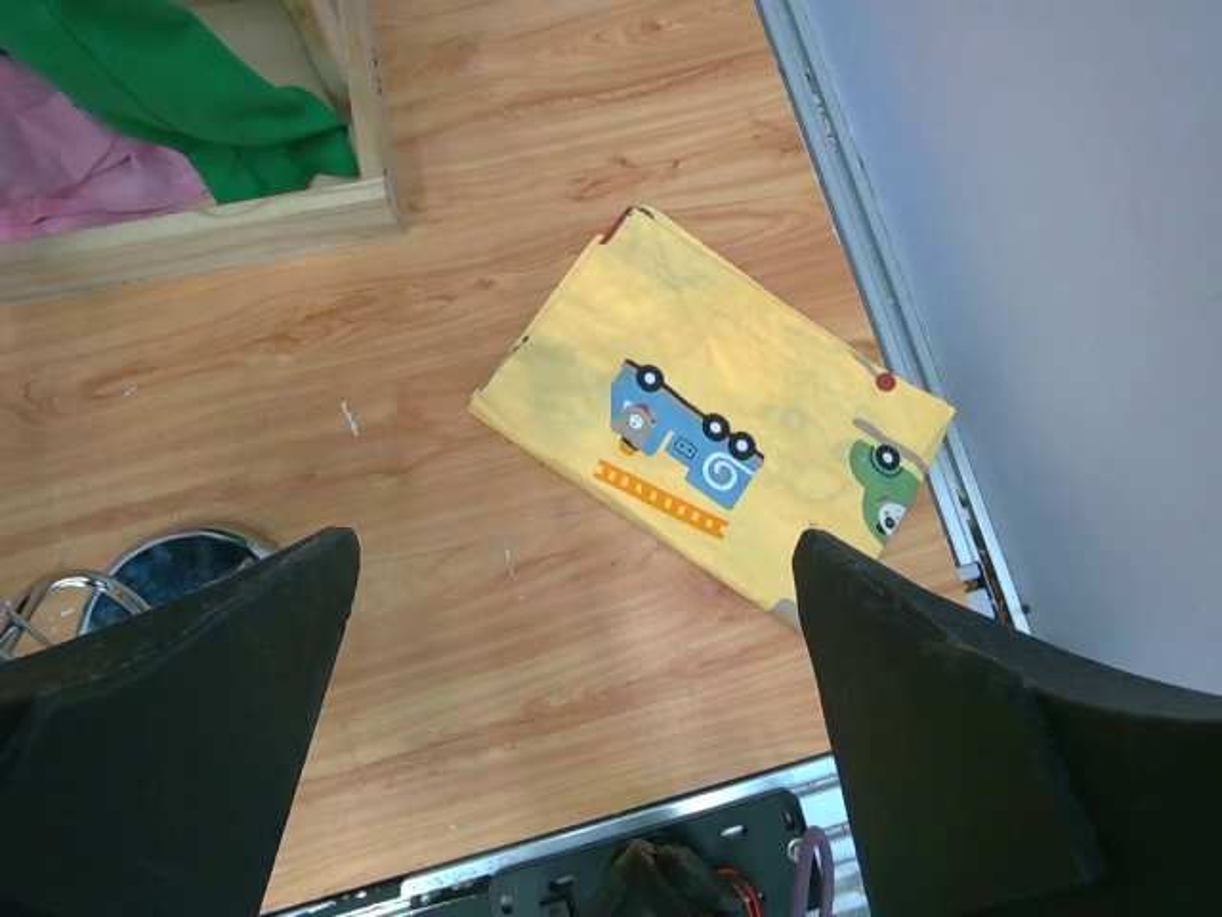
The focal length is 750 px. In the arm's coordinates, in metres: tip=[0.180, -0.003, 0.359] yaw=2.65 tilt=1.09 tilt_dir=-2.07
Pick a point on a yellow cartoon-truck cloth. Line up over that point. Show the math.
Yellow cartoon-truck cloth: at (663, 381)
Going straight down, the gripper lands at: (585, 602)
Error right in the picture ~ 0.052 m
Error up in the picture ~ 0.148 m
Picture right, in the arm's axes = (cos(yaw), sin(yaw)) = (cos(2.65), sin(2.65)) = (-0.882, 0.472)
Picture up, in the arm's axes = (-sin(yaw), cos(yaw)) = (-0.472, -0.882)
Move = error right * picture right + error up * picture up = 0.052 * (-0.882, 0.472) + 0.148 * (-0.472, -0.882) = (-0.116, -0.106) m
New position = tip + move = (0.180, -0.003) + (-0.116, -0.106) = (0.064, -0.109) m
Length of the move = sqrt((-0.116)**2 + (-0.106)**2) = 0.157 m
Lined up to begin with (within 0.02 m)? 0.157 >= 0.02, so no
